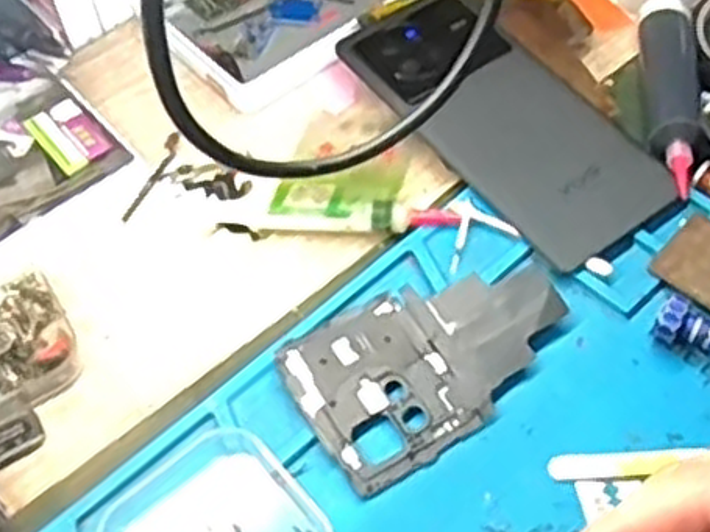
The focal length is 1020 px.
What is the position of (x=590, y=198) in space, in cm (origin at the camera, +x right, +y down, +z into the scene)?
(9.8, -2.8, 42.1)

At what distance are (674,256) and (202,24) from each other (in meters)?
0.27

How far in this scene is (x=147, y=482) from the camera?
1.201 feet

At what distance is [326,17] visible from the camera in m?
0.52

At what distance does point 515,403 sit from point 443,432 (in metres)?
0.03

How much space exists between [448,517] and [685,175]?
17.8cm

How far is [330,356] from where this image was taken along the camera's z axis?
38.5 cm

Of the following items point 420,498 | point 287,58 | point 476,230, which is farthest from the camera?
point 287,58

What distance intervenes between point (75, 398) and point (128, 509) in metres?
0.06

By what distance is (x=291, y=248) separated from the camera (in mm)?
431

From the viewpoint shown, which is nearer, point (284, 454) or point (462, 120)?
point (284, 454)

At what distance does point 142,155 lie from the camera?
1.524 feet

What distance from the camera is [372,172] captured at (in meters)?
0.44

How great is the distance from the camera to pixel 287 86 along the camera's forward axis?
487 millimetres

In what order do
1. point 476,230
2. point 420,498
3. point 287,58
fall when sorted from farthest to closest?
1. point 287,58
2. point 476,230
3. point 420,498

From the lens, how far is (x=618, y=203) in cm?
42.0

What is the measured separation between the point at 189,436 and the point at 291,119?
16.8 cm

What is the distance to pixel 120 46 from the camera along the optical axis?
51.4 cm

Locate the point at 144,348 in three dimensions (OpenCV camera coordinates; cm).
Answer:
(-8.4, 3.3, 41.2)

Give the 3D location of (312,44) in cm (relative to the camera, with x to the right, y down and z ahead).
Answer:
(-2.1, -10.9, 50.0)

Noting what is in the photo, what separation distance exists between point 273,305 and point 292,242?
30 millimetres

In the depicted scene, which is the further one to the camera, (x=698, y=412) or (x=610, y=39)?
(x=610, y=39)

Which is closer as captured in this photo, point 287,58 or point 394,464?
point 394,464
